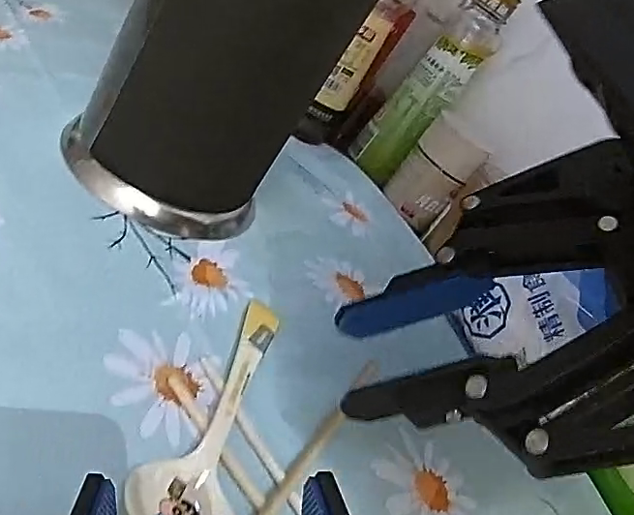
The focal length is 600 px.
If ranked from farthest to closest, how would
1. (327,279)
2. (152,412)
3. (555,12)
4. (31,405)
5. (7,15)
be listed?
(7,15)
(327,279)
(152,412)
(31,405)
(555,12)

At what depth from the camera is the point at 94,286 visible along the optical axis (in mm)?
240

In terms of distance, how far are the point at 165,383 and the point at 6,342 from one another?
64mm

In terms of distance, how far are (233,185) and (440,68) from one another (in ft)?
0.791

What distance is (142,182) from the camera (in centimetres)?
28.9

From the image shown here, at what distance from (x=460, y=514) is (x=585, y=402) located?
5.17 inches

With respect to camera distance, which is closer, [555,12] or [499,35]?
[555,12]

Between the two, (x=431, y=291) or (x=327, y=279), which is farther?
(x=327, y=279)

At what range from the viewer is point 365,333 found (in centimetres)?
23.4

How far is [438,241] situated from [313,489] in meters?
0.360

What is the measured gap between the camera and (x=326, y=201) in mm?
432

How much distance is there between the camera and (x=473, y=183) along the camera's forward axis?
1.445 feet

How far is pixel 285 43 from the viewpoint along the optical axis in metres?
0.258

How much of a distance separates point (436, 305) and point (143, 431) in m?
0.118

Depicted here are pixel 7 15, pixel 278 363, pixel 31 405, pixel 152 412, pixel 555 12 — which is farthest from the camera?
pixel 7 15

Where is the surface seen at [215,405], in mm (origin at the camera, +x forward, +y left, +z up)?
(230, 40, -59)

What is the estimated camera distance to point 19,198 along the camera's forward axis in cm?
25.3

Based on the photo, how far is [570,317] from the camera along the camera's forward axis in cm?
37.4

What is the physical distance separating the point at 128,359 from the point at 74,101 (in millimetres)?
204

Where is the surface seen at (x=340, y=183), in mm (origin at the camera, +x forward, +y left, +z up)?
(472, -19, 59)

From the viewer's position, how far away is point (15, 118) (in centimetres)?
29.9

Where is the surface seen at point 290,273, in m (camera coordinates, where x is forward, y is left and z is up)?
(0.335, 0.015, -0.009)

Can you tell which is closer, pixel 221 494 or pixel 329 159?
pixel 221 494
